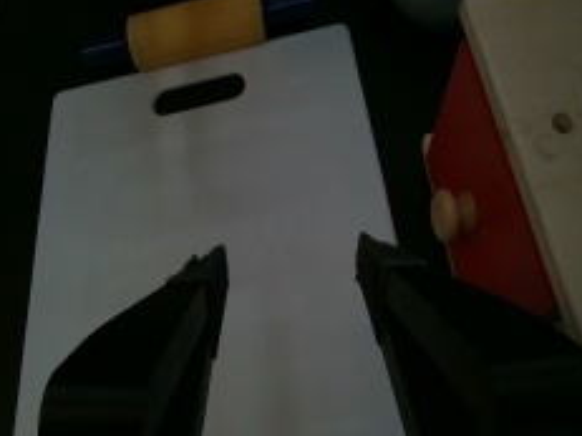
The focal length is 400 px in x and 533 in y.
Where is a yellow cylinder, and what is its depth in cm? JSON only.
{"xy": [230, 21], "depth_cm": 31.7}
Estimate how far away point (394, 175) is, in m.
0.286
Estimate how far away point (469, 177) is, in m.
0.218
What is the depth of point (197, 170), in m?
0.307
